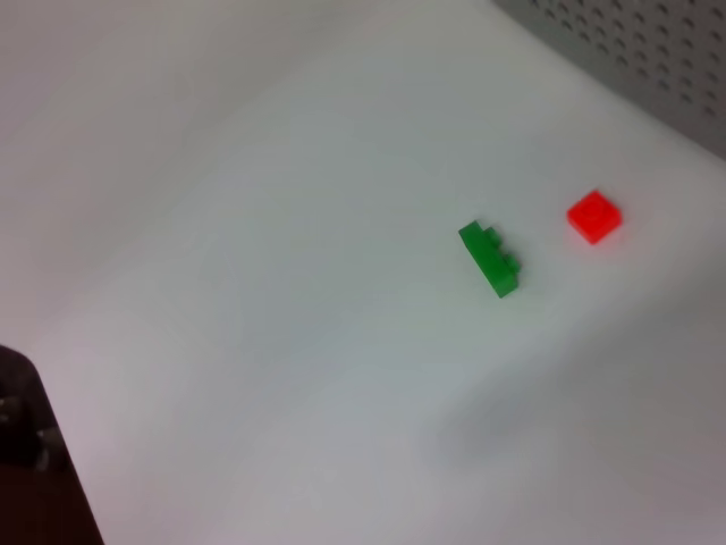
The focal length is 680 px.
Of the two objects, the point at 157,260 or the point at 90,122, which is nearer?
the point at 157,260

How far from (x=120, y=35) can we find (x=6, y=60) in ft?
0.371

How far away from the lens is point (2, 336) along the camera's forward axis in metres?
0.413

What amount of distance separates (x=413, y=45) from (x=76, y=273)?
9.21 inches

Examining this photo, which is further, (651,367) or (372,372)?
(372,372)

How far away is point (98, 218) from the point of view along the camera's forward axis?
418 mm

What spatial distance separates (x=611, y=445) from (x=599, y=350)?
3.7 centimetres

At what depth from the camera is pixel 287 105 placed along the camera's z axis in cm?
39.1

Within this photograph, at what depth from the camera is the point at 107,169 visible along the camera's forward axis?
431mm

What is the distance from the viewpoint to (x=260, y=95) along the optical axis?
40.2 centimetres

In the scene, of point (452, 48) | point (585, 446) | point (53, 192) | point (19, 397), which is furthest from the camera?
point (19, 397)

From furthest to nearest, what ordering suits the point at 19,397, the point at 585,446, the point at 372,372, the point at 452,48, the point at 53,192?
the point at 19,397, the point at 53,192, the point at 452,48, the point at 372,372, the point at 585,446

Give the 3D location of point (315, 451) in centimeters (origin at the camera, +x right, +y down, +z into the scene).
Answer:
(-2.4, 7.8, 30.6)

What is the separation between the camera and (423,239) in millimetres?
324

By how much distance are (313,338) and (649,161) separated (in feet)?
0.554

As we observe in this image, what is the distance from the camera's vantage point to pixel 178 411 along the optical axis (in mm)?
343

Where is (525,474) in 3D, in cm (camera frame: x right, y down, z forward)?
(6.0, 7.7, 26.8)

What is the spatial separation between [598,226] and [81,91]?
0.360 metres

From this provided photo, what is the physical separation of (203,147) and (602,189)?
0.749 feet

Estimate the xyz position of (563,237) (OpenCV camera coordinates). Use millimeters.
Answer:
(83, -16, 298)

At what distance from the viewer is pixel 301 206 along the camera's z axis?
1.182 ft

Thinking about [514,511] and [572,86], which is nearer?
[514,511]

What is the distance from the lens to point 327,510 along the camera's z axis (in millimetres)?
294
